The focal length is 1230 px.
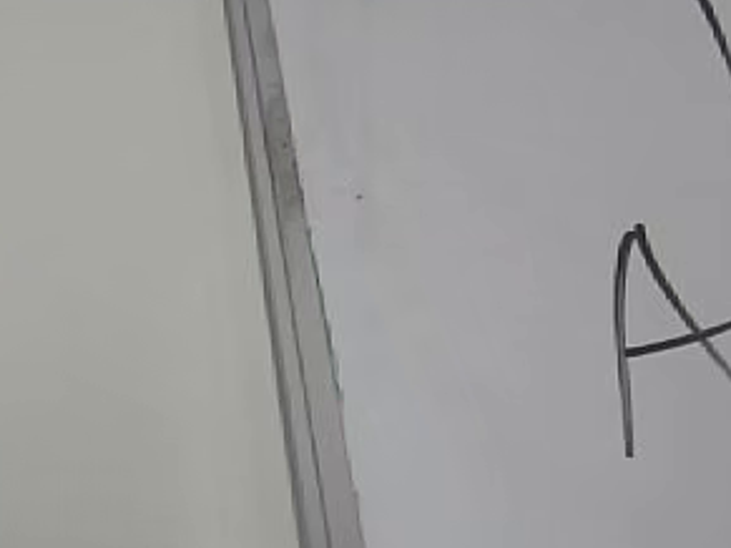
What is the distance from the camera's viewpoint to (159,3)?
1.819 feet

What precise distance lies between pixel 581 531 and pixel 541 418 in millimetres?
42

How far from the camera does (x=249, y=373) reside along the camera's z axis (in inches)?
16.46

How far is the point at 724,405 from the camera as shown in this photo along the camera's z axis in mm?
407

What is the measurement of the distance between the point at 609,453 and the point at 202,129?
0.688ft

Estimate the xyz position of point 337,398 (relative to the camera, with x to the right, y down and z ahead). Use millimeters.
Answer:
(-9, 41, 409)

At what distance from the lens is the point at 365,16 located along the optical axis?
1.779ft

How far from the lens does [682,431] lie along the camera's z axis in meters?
0.40

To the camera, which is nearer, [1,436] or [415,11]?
[1,436]

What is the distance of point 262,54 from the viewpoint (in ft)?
1.73

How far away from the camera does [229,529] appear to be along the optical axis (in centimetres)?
37.8

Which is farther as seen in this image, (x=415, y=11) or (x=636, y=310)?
(x=415, y=11)

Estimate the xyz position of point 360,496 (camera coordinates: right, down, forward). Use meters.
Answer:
(-0.001, 0.069, 0.384)

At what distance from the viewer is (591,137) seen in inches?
19.26

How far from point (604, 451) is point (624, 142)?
141 millimetres

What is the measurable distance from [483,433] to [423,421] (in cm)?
1.9

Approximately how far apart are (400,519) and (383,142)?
0.17m

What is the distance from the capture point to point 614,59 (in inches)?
20.43

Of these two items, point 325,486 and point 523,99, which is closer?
point 325,486

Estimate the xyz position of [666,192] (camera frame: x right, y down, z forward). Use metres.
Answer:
(0.107, -0.029, 0.470)

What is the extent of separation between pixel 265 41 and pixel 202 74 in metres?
0.03
